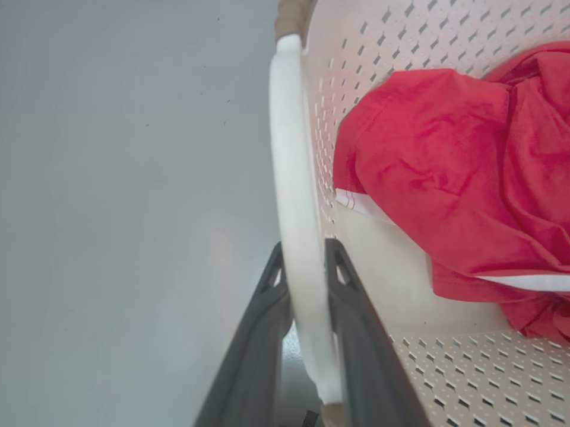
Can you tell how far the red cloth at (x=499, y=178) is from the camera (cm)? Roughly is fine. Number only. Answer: 16
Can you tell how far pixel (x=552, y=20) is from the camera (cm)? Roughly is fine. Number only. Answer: 14
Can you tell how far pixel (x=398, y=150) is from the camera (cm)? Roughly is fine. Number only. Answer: 17
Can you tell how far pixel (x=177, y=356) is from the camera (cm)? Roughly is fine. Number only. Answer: 41
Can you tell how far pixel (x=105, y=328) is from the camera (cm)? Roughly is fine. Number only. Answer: 42
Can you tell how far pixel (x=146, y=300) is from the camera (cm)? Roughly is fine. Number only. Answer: 41
